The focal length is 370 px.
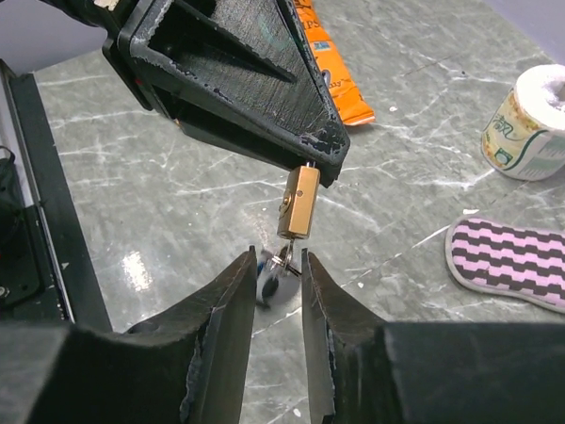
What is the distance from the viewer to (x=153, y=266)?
42.0 cm

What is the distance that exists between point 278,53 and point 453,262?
13.30 inches

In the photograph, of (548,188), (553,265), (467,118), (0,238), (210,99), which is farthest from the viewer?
(467,118)

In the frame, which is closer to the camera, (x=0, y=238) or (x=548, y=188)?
(x=0, y=238)

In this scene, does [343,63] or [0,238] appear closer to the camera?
[0,238]

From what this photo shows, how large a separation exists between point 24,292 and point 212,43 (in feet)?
1.297

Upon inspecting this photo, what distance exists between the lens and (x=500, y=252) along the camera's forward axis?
15.50 inches

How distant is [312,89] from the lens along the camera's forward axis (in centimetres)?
14.0

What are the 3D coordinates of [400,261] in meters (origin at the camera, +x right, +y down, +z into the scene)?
(0.133, 0.056, 0.413)

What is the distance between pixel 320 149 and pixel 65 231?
417mm

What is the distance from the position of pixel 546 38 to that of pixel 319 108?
0.608 meters

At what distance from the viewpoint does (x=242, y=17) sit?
13.9 cm

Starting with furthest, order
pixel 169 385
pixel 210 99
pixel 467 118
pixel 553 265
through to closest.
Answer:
pixel 467 118 → pixel 553 265 → pixel 210 99 → pixel 169 385

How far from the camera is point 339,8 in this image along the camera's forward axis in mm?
613

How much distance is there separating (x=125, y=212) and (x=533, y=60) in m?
0.621

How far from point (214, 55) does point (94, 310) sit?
0.360 metres

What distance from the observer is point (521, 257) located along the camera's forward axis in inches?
15.34

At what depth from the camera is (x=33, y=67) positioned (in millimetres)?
595

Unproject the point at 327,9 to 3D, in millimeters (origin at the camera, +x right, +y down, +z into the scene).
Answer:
(74, -335, 611)

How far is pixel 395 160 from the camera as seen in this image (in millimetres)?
474

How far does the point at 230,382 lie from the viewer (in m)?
0.094

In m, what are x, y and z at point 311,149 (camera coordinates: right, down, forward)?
(0.011, -0.023, 0.138)

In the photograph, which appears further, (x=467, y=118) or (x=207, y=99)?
(x=467, y=118)
